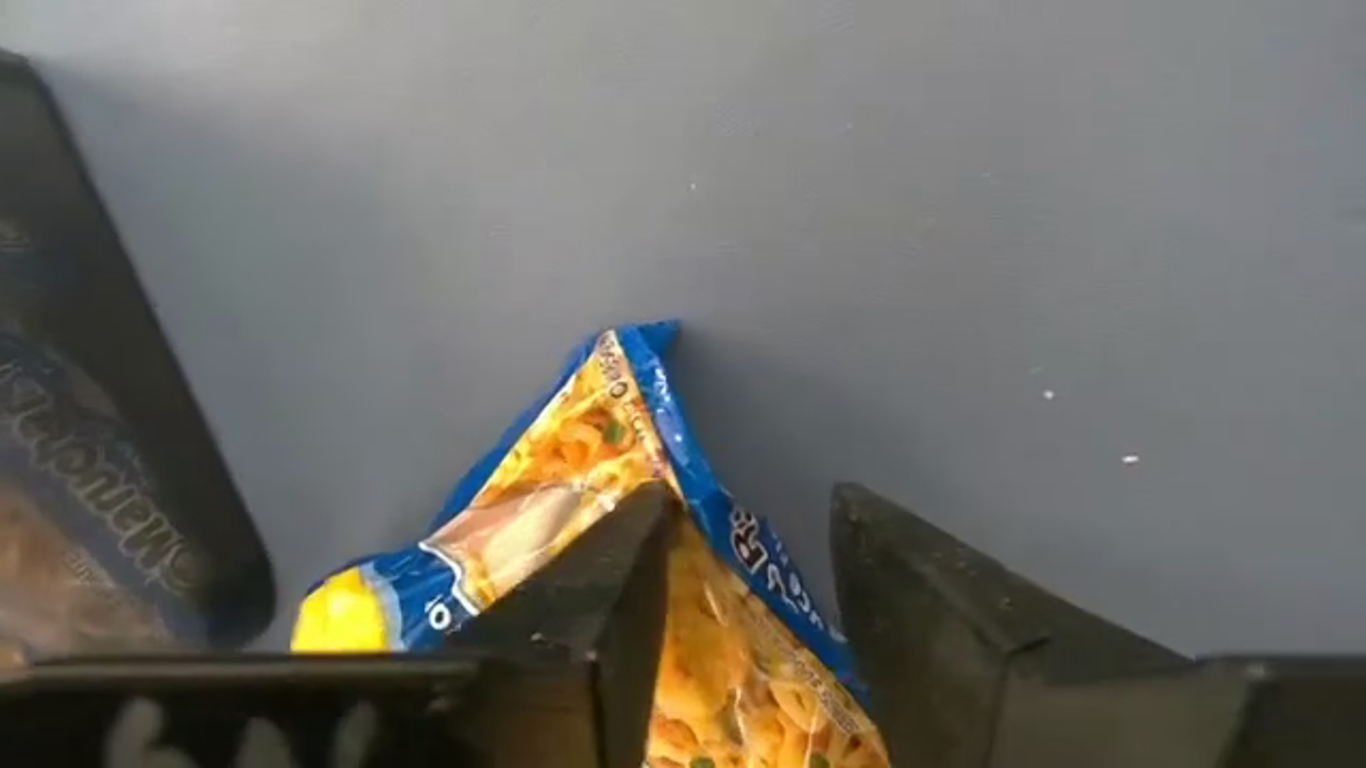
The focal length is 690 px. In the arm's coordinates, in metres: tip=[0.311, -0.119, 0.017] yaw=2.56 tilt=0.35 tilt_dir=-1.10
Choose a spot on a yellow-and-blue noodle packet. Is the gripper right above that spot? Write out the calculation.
Yellow-and-blue noodle packet: pixel (716, 656)
Going straight down, the gripper lands at: (753, 511)
Gap right in the image ≈ -0.002 m
Gap up in the image ≈ -0.017 m
Image right, in the arm's axes = (cos(yaw), sin(yaw)) = (cos(2.56), sin(2.56)) = (-0.836, 0.549)
Image up, in the arm's axes = (-sin(yaw), cos(yaw)) = (-0.549, -0.836)
Move = gap right · image right + gap up · image up = -0.002 · (-0.836, 0.549) + (-0.017) · (-0.549, -0.836) = (0.011, 0.013) m
Goal = tip + move = (0.311, -0.119) + (0.011, 0.013) = (0.322, -0.106) m
Distance to move = √(0.011² + 0.013²) = 0.017 m
Lined up (within 0.02 m)? 0.017 < 0.02, so yes
